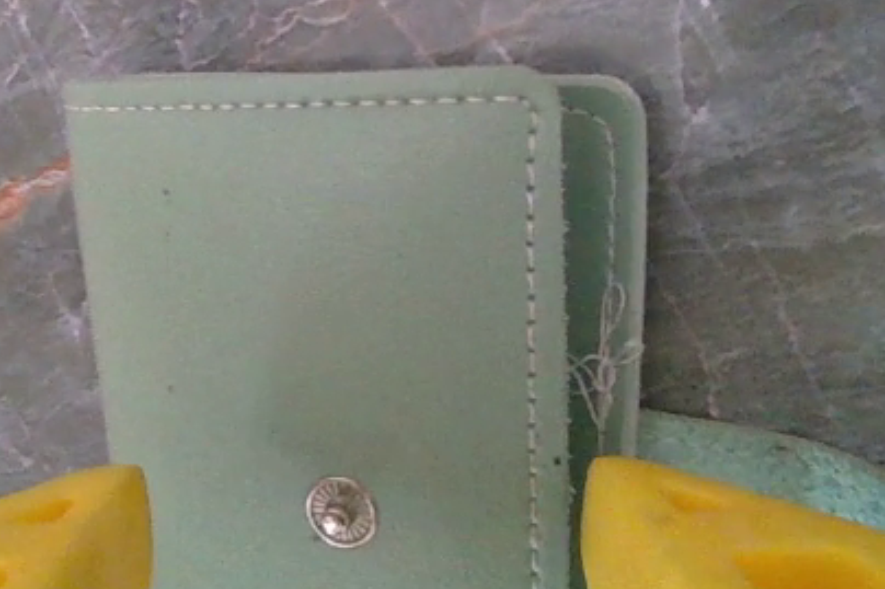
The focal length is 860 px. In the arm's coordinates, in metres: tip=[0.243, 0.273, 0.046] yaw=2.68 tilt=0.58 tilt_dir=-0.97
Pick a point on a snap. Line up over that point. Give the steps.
Snap: at (342, 513)
Where the gripper would land: (410, 453)
Offset right in the picture ≈ -0.009 m
Offset up in the picture ≈ -0.010 m
Picture right, in the arm's axes = (cos(yaw), sin(yaw)) = (cos(2.68), sin(2.68)) = (-0.895, 0.445)
Picture up, in the arm's axes = (-sin(yaw), cos(yaw)) = (-0.445, -0.895)
Move = offset right · picture right + offset up · picture up = -0.009 · (-0.895, 0.445) + (-0.010) · (-0.445, -0.895) = (0.013, 0.005) m
New position = tip + move = (0.243, 0.273) + (0.013, 0.005) = (0.256, 0.278) m
Length of the move = √(0.013² + 0.005²) = 0.014 m
Already lined up (within 0.02 m)? 0.014 < 0.02, so yes
